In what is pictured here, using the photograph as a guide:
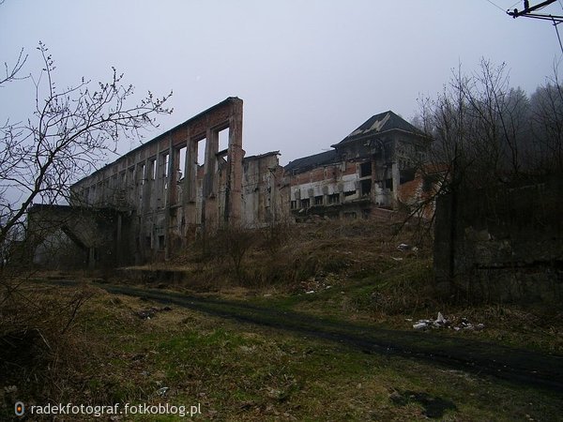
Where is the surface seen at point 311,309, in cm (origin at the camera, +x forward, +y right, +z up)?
(943, 69, -230)

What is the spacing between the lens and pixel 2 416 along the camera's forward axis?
3.30 meters

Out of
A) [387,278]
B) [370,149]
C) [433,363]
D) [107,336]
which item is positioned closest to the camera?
[433,363]

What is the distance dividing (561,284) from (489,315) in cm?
122

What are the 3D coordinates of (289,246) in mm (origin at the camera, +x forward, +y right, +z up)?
(14922, 293, -1293)

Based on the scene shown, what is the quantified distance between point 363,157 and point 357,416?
36016 mm

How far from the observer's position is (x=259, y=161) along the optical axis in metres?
38.5

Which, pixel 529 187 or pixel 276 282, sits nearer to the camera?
pixel 529 187

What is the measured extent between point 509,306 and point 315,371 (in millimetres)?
4606

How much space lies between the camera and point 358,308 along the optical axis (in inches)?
352

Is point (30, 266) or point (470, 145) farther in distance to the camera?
point (470, 145)

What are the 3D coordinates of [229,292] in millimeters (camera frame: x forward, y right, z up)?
(12719, -1631, -2542)

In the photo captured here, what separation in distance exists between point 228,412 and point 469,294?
5.96 meters

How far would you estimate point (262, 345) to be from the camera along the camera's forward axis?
17.3ft

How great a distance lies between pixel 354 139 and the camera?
137 ft

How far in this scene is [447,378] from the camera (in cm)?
428

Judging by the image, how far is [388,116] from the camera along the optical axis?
41.3 m

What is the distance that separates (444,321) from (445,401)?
3.87 m

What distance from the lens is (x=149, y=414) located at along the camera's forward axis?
3428 mm

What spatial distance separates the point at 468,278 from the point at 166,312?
6.00 metres

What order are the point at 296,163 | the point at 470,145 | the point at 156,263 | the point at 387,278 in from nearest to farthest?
the point at 470,145 < the point at 387,278 < the point at 156,263 < the point at 296,163

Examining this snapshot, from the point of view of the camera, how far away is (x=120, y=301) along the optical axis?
8133 mm
